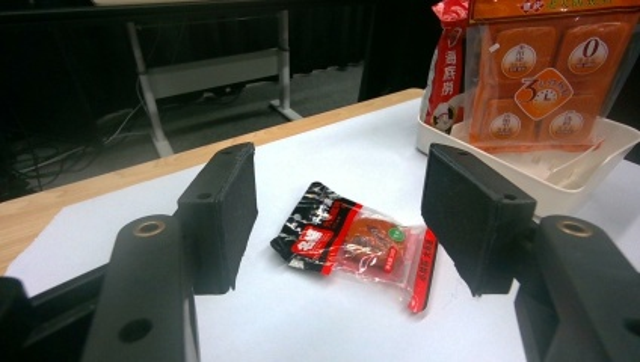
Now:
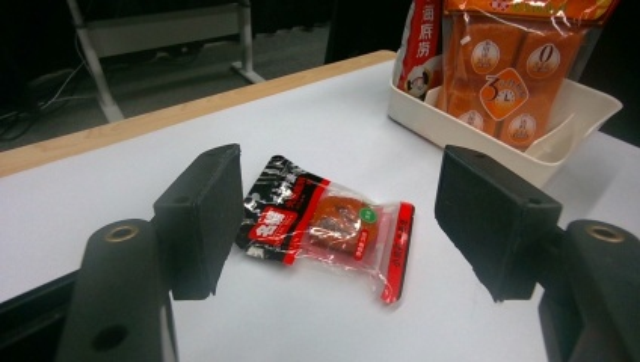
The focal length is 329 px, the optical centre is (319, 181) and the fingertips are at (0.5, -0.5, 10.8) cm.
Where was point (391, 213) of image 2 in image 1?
[418, 234]
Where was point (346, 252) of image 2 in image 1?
[377, 266]
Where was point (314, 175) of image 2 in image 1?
[348, 199]
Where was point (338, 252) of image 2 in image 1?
[370, 266]
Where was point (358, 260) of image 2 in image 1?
[387, 273]
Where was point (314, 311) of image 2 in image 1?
[348, 316]
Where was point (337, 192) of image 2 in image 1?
[369, 214]
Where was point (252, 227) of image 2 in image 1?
[294, 242]
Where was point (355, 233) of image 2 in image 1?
[385, 249]
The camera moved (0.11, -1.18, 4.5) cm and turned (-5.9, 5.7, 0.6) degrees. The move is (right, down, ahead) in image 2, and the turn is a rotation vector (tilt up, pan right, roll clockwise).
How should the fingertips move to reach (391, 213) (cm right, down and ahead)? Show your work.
Match in image 1: (418, 234)
Lens distortion: small
Corrected for the turn = (418, 234) rotated by (5.9, -5.7, -0.6) degrees = (383, 198)
Disparity in y = 198 - 213 = -15 px
Pixels from centre = 198 - 181 = 17 px
Depth = (focal length * move down - pixels from centre * move ahead) / disparity = (329 * (-1.18) - 17 * 4.5) / (-15) = (-388.22 - 76.5) / (-15) = -464.72 / (-15) = 31.0 cm
Right of the camera = (x - centre x) * depth / focal length = (391 - 319) * 31.0 / 329 = 6.8 cm
Down from the camera = (y - centre y) * depth / focal length = (213 - 181) * 31.0 / 329 = 3.0 cm
Offset = (right, down, depth) - fingertips = (6.8, 3.0, 31.0) - (0.5, -0.5, 10.8) = (6.3, 3.5, 20.2) cm
Between the fingers? no
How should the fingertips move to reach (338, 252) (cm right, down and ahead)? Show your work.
Match in image 1: (370, 266)
Lens distortion: small
Corrected for the turn = (370, 266) rotated by (5.9, -5.7, -0.6) degrees = (337, 230)
Disparity in y = 230 - 252 = -22 px
Pixels from centre = 230 - 181 = 49 px
Depth = (focal length * move down - pixels from centre * move ahead) / disparity = (329 * (-1.18) - 49 * 4.5) / (-22) = (-388.22 - 220.5) / (-22) = -608.72 / (-22) = 27.7 cm
Right of the camera = (x - centre x) * depth / focal length = (338 - 319) * 27.7 / 329 = 1.6 cm
Down from the camera = (y - centre y) * depth / focal length = (252 - 181) * 27.7 / 329 = 6.0 cm
Offset = (right, down, depth) - fingertips = (1.6, 6.0, 27.7) - (0.5, -0.5, 10.8) = (1.1, 6.5, 16.9) cm
Between the fingers? no
